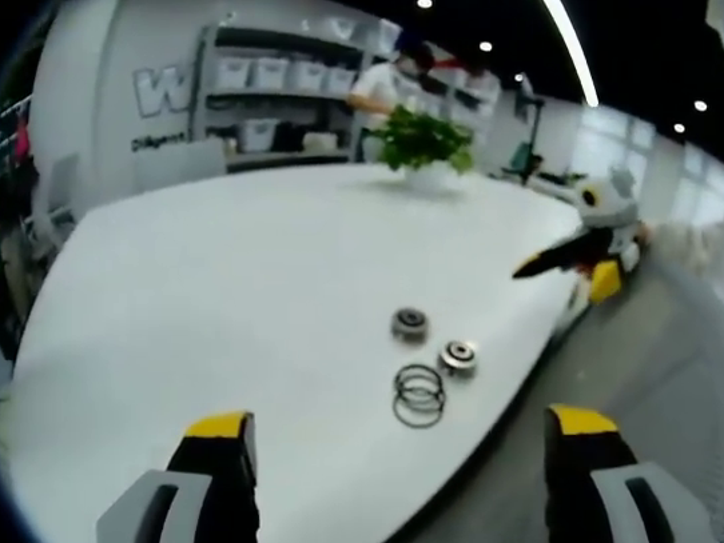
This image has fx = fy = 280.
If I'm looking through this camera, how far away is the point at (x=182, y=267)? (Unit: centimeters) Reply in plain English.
Looks like 39.3 cm.
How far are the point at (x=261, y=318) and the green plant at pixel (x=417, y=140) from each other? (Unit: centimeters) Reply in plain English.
Just about 76.7 cm.
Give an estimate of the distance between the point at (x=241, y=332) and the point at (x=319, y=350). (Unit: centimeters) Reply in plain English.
My estimate is 9.2 cm.
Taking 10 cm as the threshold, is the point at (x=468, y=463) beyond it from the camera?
yes
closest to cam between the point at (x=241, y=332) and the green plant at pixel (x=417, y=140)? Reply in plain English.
The point at (x=241, y=332), by the look of it.
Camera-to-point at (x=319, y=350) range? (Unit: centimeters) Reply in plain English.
About 27.9 cm from the camera.
